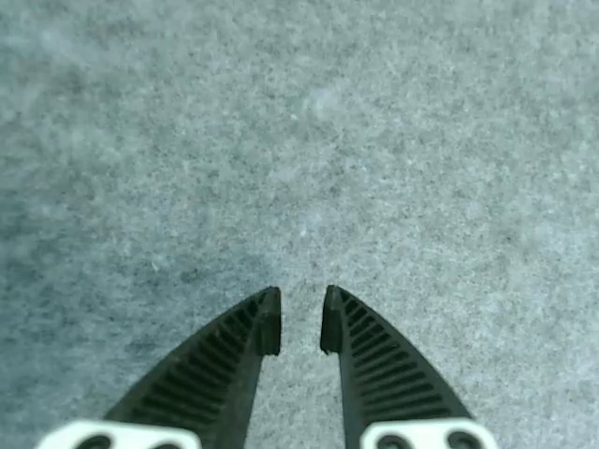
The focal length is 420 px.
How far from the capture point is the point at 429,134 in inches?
7.19

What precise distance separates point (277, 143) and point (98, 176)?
0.06 metres

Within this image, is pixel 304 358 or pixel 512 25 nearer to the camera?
pixel 304 358

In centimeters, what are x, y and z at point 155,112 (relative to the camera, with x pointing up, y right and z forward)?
(3.7, -5.0, 15.2)

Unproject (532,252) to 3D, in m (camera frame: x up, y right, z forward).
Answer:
(-0.016, 0.105, 0.191)

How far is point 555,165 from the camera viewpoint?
0.656 feet

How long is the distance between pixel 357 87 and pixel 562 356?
14.7 centimetres

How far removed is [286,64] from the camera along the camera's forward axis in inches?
6.60

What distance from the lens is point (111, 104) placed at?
0.15 meters

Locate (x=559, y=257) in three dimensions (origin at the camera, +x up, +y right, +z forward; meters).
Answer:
(-0.019, 0.119, 0.194)

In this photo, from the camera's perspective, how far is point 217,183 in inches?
6.11

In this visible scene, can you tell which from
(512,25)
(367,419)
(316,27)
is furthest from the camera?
(512,25)

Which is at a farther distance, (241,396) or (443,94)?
(443,94)

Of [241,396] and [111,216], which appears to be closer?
[241,396]

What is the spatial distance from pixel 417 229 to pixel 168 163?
10.2cm

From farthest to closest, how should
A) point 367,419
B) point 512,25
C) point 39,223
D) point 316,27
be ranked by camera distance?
1. point 512,25
2. point 316,27
3. point 39,223
4. point 367,419

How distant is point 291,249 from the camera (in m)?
0.16

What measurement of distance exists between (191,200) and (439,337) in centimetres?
11.2

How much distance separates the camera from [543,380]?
7.16 inches

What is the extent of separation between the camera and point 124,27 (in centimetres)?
15.2

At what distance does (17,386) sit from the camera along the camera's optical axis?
13.2 centimetres

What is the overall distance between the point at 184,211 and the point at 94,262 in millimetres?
33

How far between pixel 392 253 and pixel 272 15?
106 mm
